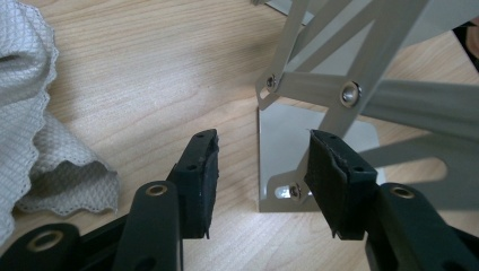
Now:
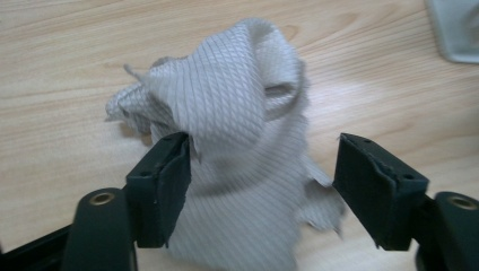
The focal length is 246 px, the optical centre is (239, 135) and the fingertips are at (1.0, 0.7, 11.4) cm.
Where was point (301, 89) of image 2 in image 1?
[50, 60]
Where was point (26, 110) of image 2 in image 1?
out of view
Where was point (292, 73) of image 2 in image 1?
[28, 41]
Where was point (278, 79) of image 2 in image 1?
[6, 48]
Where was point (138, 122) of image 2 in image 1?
out of view
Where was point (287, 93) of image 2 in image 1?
[30, 65]
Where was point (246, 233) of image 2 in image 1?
out of view
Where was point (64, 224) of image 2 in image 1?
out of view
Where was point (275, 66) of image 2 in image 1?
[2, 30]
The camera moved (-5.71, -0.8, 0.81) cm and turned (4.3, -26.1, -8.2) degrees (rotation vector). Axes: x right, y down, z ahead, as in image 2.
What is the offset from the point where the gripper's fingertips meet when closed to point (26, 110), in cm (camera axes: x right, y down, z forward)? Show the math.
Match in image 1: out of view, so can't triangulate
Estimated depth ≈ 15.6 cm
Right of the camera ≈ -13.7 cm
Down from the camera ≈ -1.7 cm
Offset = (right, down, depth) - fingertips = (-13.7, -1.7, 15.6) - (1.0, 0.7, 11.4) = (-14.7, -2.4, 4.2) cm
Between the fingers? no
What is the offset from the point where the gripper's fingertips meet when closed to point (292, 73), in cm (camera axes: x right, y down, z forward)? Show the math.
Match in image 1: (28, 41)
Lens distortion: small
Corrected for the turn = (28, 41) rotated by (-4.3, 26.1, 8.2) degrees = (188, 63)
Shift in x = 188 - 292 = -104 px
Pixels from centre = 188 - 239 = -51 px
Depth = (focal length · move right - pixels from centre · move ahead) / shift = (246 · (-5.71) - (-51) · 0.81) / (-104) = (-1404.66 - (-41.31)) / (-104) = -1363.35 / (-104) = 13.1 cm
Right of the camera = (x - centre x) · depth / focal length = (292 - 239) · 13.1 / 246 = 2.8 cm
Down from the camera = (y - centre y) · depth / focal length = (73 - 135) · 13.1 / 246 = -3.3 cm
Offset = (right, down, depth) - fingertips = (2.8, -3.3, 13.1) - (1.0, 0.7, 11.4) = (1.8, -4.0, 1.7) cm
Between the fingers? no
